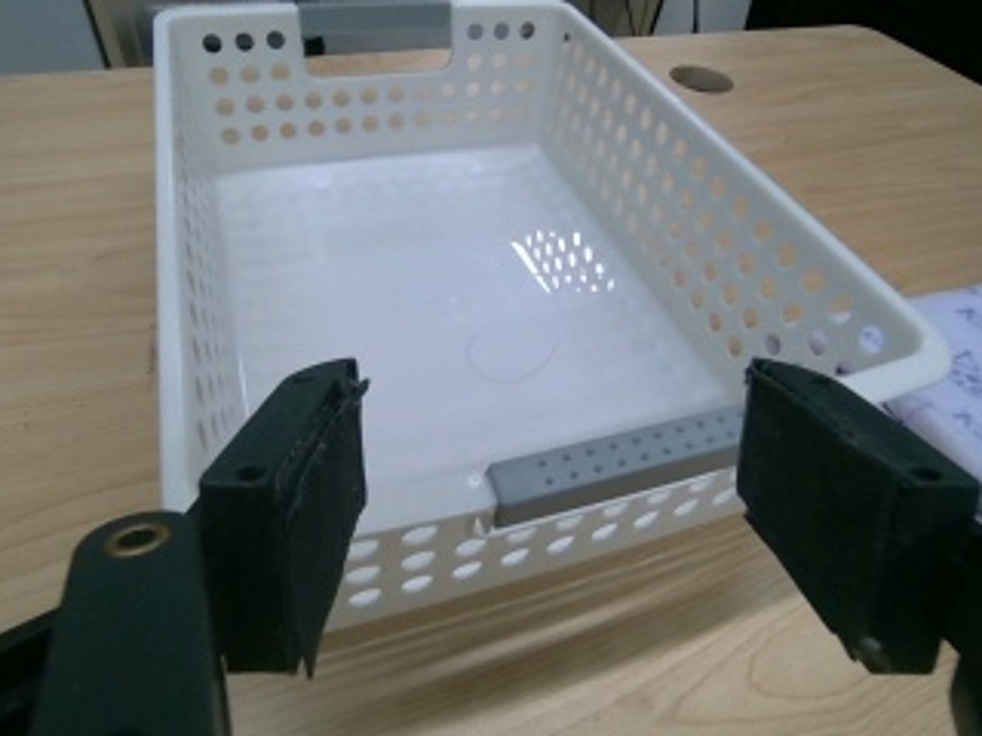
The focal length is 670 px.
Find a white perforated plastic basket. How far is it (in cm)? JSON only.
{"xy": [483, 222], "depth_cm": 35.1}
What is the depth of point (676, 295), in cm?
30.1
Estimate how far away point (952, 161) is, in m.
0.453
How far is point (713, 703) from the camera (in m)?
0.196
